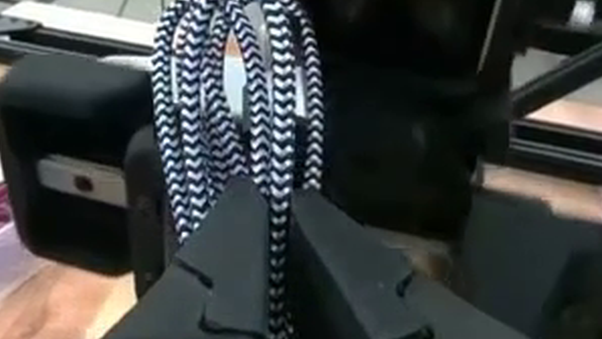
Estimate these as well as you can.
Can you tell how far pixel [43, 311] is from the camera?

15.2 inches

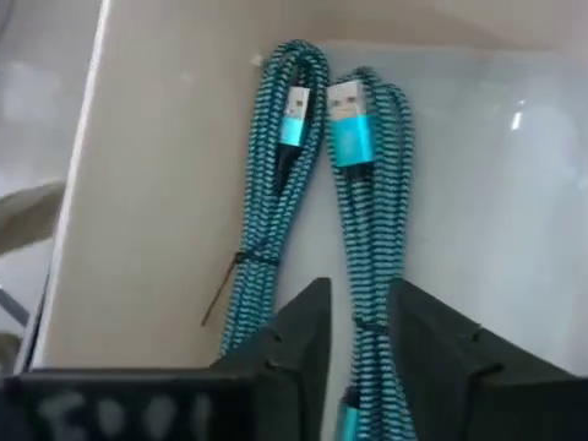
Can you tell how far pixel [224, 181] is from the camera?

6.2 inches

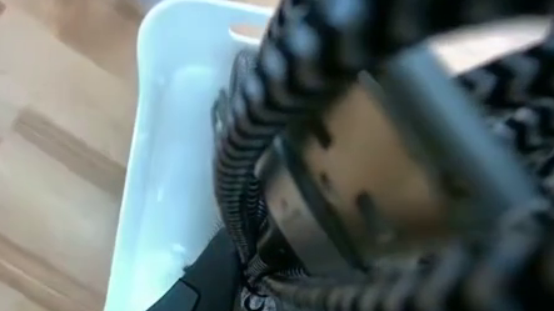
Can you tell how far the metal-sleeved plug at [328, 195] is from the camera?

2.6 inches

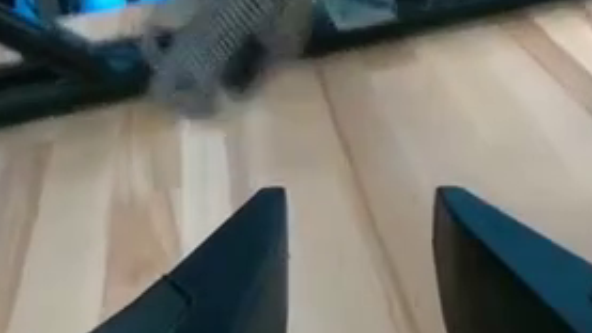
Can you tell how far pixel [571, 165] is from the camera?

14.5 inches

